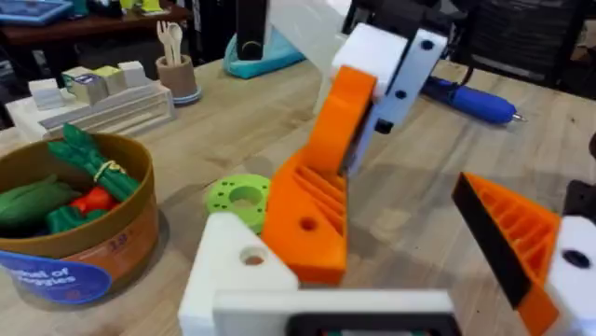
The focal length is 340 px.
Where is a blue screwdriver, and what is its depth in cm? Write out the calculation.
Location: (477, 103)
Endpoints: (470, 114), (479, 91)
Size in the image = sqrt((479 - 470)^2 + (114 - 91)^2) = 25 px
True size ≈ 4.4 cm
Depth = focal length * true size / size in the image = 340 * 4.4 / 25 = 59.8 cm
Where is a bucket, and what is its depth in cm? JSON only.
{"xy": [73, 265], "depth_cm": 25.5}
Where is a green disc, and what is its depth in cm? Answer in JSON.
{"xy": [238, 192], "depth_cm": 40.7}
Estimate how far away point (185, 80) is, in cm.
57.7
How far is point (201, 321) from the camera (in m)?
0.09
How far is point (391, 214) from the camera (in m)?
0.41
